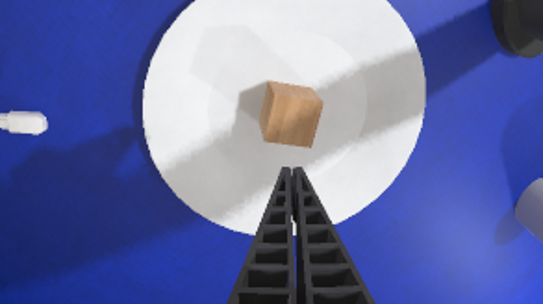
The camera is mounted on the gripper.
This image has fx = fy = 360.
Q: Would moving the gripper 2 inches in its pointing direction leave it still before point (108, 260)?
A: yes
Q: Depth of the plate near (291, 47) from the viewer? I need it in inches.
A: about 10.6 inches
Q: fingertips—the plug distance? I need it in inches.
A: about 9.5 inches
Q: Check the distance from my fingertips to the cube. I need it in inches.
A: about 4.4 inches
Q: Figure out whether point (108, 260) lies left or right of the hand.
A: left
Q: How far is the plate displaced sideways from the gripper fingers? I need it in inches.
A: 0.3 inches right
